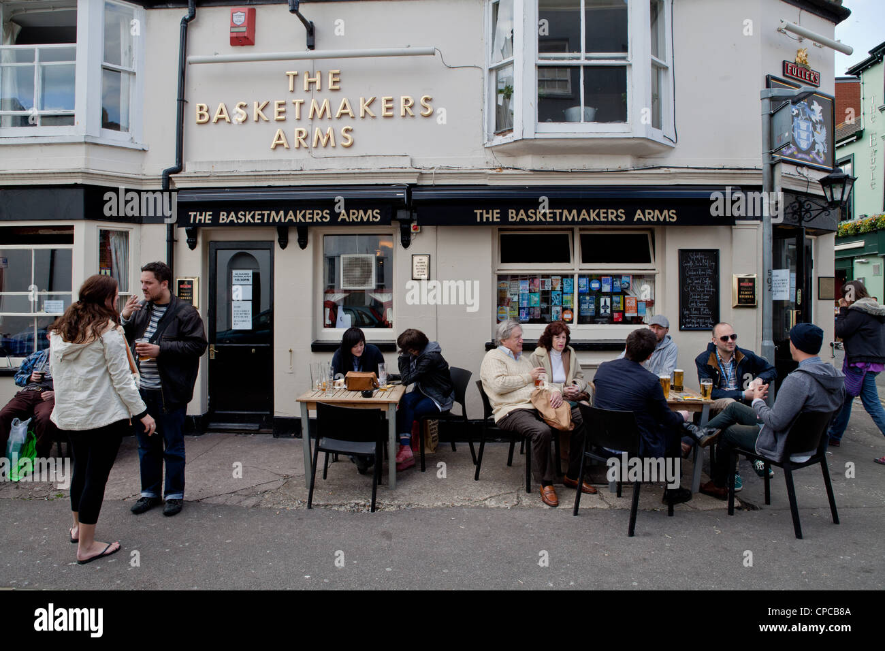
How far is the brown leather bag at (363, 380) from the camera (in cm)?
533.6
